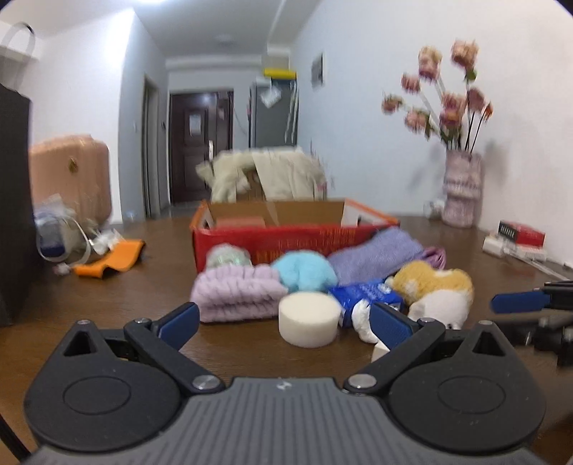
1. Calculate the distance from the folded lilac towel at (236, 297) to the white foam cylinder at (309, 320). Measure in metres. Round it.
around 0.08 m
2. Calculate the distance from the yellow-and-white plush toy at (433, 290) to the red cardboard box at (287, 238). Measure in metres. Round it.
around 0.22 m
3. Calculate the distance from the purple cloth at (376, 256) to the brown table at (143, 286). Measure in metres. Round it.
around 0.32 m
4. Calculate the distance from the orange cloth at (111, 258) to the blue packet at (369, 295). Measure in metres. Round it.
around 0.41 m
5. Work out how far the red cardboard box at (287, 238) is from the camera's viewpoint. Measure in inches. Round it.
around 16 in
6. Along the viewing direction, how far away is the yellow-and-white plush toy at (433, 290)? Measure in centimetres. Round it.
around 25 cm
